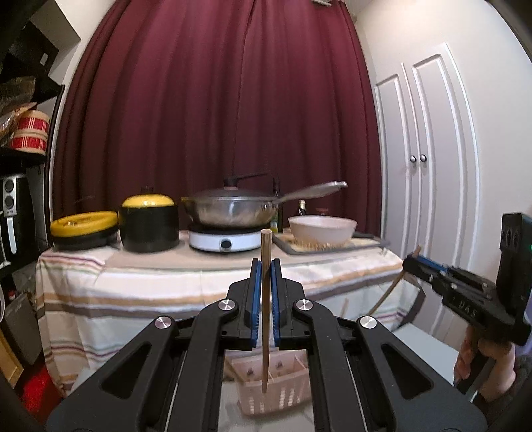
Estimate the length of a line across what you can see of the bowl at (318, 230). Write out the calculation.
Real span ≈ 21.1 cm
Edges: (290, 228), (354, 231)
Apparent span = √((354 - 290)² + (231 - 228)²) = 64 px
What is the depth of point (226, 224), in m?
0.562
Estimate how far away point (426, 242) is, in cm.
78.2
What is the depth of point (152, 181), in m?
0.880
